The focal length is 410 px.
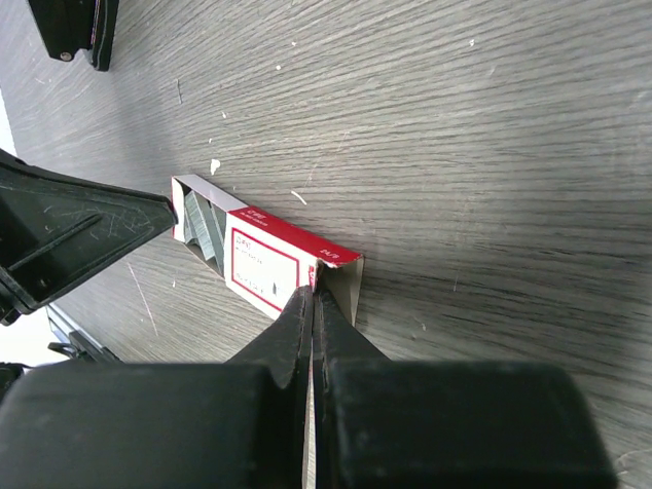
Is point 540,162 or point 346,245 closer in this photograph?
point 540,162

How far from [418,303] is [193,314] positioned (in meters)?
0.176

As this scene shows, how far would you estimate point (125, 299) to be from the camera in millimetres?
361

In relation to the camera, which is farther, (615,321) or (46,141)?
(46,141)

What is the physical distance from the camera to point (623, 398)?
9.6cm

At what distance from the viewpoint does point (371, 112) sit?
13.0 cm

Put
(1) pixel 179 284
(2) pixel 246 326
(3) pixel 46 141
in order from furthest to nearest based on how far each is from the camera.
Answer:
(3) pixel 46 141, (1) pixel 179 284, (2) pixel 246 326

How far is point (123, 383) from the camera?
33 millimetres

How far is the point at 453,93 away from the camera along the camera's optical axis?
110 mm

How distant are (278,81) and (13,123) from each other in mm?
613

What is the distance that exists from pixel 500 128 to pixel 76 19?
0.886ft

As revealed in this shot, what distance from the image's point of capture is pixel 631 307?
91 millimetres

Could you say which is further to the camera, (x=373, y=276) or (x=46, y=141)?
(x=46, y=141)

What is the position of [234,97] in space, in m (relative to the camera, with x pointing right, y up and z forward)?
(-0.041, 0.066, 0.181)

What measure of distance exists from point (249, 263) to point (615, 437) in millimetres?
132

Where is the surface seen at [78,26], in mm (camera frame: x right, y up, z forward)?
(-156, 138, 252)

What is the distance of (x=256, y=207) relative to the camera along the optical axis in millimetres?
186

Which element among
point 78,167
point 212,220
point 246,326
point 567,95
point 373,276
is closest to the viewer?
point 567,95

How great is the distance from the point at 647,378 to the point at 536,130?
6.2 cm

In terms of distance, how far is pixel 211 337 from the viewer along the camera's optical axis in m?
0.249

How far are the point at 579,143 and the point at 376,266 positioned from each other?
71mm

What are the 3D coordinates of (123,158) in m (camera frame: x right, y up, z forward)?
(-0.148, 0.063, 0.293)

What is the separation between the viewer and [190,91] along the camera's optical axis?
8.15 inches
